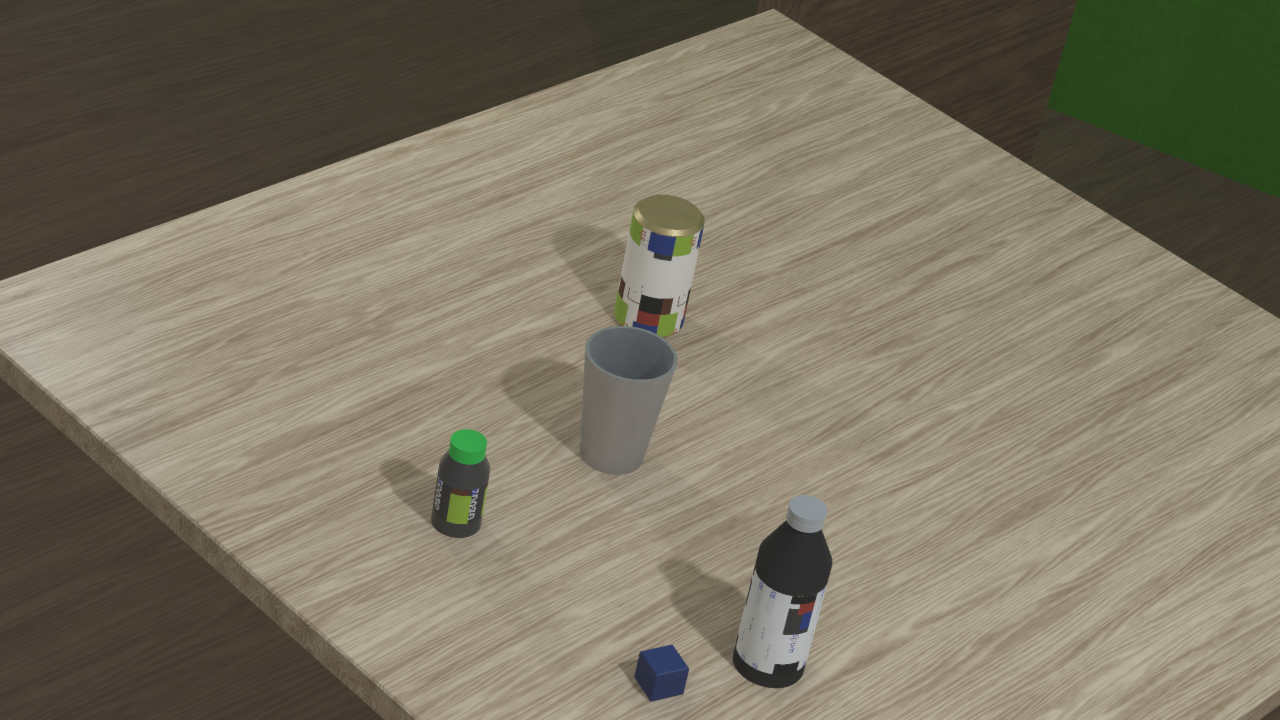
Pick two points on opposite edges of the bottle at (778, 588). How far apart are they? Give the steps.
Actual size: about 5.7 cm
Edges: (751, 581), (822, 600)
Size in pixels = sqrt((822 - 751)^2 + (600 - 581)^2) = 73 px
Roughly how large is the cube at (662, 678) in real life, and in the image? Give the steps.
Actual size: about 3.9 cm
Edges: (656, 648), (667, 697)
Size in pixels = sqrt((667 - 656)^2 + (697 - 648)^2) = 50 px
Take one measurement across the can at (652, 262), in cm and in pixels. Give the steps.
Actual size: about 6.5 cm
Edges: (624, 257), (693, 271)
Size in pixels = sqrt((693 - 624)^2 + (271 - 257)^2) = 70 px
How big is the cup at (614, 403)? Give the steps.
Actual size: about 12.7 cm
Edges: (593, 468), (639, 328)
Size in pixels = sqrt((639 - 593)^2 + (468 - 328)^2) = 147 px
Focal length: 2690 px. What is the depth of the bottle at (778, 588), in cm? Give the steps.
Depth = focal length * actual size / size in pixels = 2690 * 5.7 / 73 = 210.0 cm
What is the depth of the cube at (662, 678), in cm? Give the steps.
Depth = focal length * actual size / size in pixels = 2690 * 3.9 / 50 = 209.8 cm
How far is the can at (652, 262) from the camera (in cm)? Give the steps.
Depth = focal length * actual size / size in pixels = 2690 * 6.5 / 70 = 249.8 cm
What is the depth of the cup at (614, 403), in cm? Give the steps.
Depth = focal length * actual size / size in pixels = 2690 * 12.7 / 147 = 232.4 cm
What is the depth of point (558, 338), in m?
2.476
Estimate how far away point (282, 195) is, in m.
2.593
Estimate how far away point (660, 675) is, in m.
2.086
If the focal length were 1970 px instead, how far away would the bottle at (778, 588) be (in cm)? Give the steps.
Depth = focal length * actual size / size in pixels = 1970 * 5.7 / 73 = 153.8 cm
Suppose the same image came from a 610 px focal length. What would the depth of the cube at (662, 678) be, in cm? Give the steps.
Depth = focal length * actual size / size in pixels = 610 * 3.9 / 50 = 47.6 cm
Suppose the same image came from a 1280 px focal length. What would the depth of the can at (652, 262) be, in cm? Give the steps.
Depth = focal length * actual size / size in pixels = 1280 * 6.5 / 70 = 118.9 cm
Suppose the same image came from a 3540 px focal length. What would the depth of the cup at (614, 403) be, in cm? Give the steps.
Depth = focal length * actual size / size in pixels = 3540 * 12.7 / 147 = 305.8 cm
